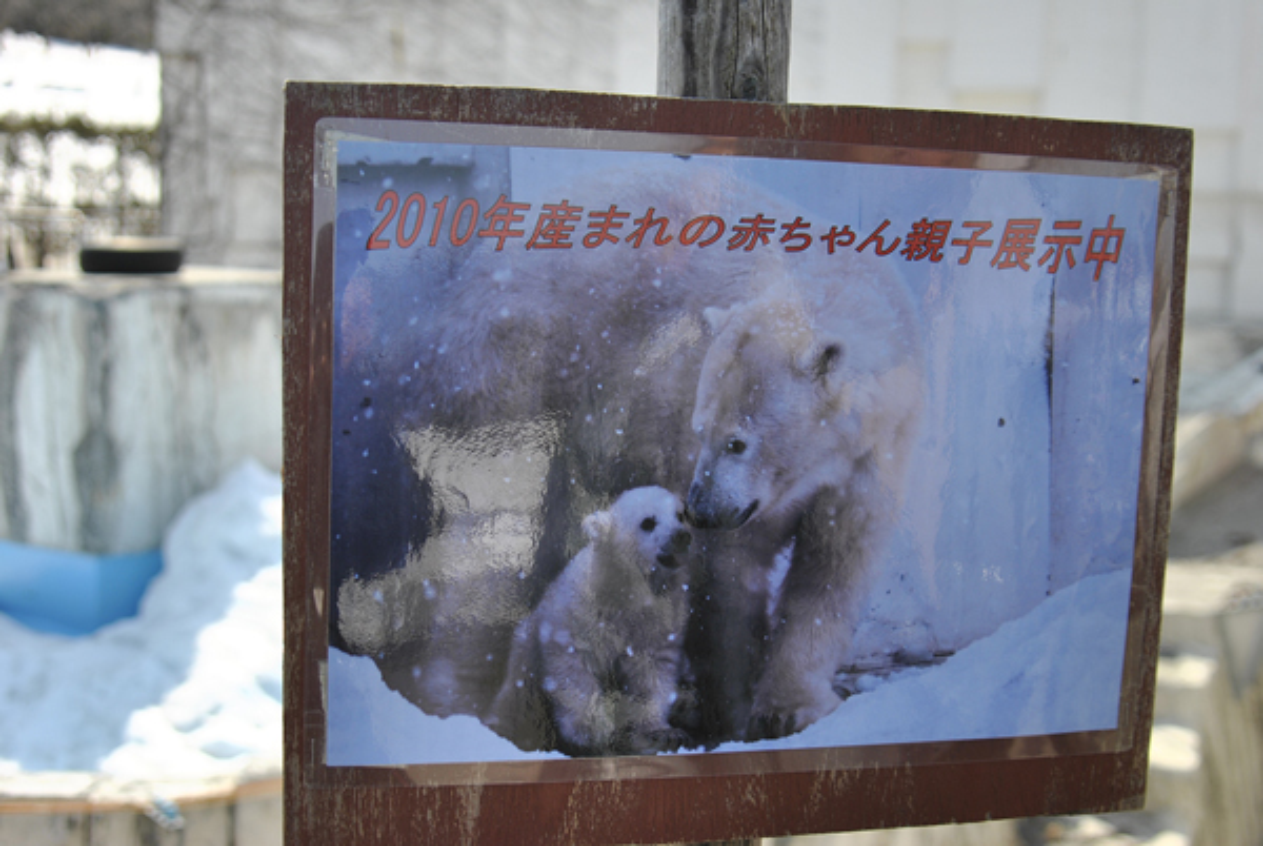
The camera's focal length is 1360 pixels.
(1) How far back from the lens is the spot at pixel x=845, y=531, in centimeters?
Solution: 69.3 centimeters
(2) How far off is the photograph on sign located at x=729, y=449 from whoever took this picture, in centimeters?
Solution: 67.5 centimeters
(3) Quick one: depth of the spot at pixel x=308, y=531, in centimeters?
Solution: 65.3 centimeters
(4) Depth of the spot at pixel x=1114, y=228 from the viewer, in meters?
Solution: 0.708 meters
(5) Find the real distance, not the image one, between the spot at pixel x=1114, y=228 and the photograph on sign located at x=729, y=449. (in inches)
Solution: 9.2 inches
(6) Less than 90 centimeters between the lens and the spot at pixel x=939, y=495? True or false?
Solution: True
